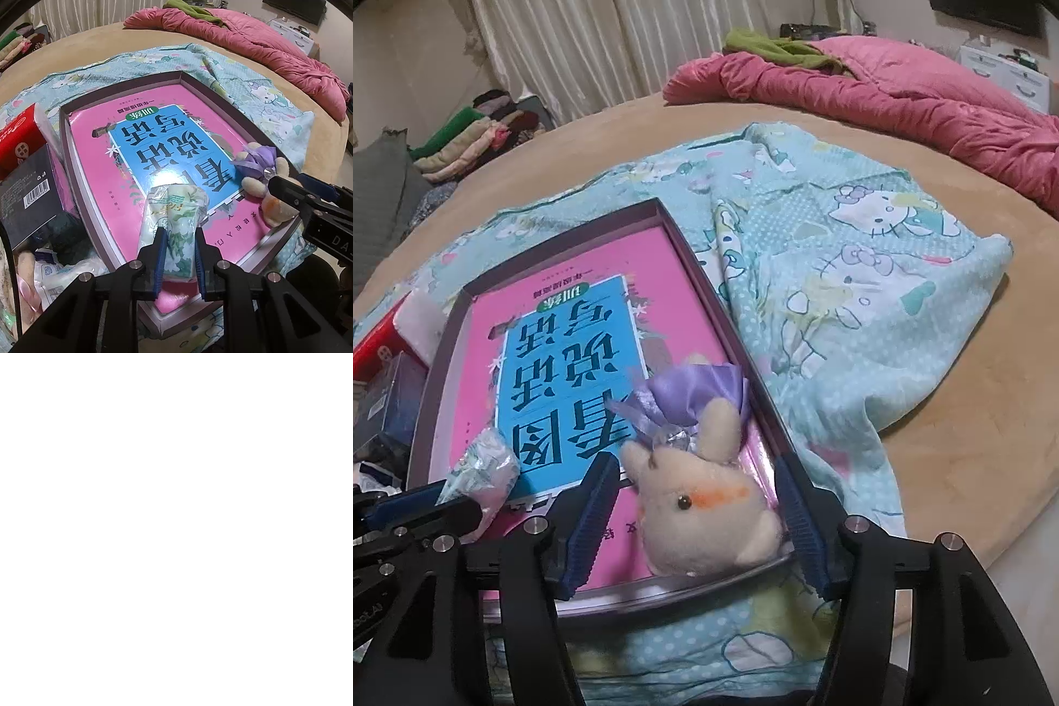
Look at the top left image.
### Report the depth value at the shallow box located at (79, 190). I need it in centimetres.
14.6 centimetres

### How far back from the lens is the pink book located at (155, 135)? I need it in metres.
0.211 metres

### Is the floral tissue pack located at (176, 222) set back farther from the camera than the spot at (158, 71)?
no

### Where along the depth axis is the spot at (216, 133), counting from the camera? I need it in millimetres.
226 millimetres

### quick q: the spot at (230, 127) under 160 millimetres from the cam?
no

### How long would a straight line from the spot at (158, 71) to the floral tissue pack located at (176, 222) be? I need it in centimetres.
35.3 centimetres

